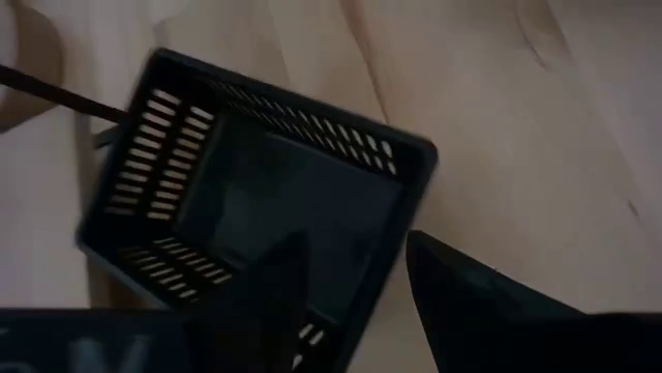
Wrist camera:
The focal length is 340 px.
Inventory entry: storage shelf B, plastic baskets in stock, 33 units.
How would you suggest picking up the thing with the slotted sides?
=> Grip it by its rim and lift it slowly so it stays level.
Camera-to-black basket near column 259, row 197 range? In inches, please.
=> 7.7 inches
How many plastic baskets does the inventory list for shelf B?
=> The inventory lists 33 units.
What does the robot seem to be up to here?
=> Reaching toward a container
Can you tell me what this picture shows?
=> A dim view from above shows an empty-looking black plastic basket with slotted sides on a pale wooden surface, with dark gripper parts at the bottom edge.
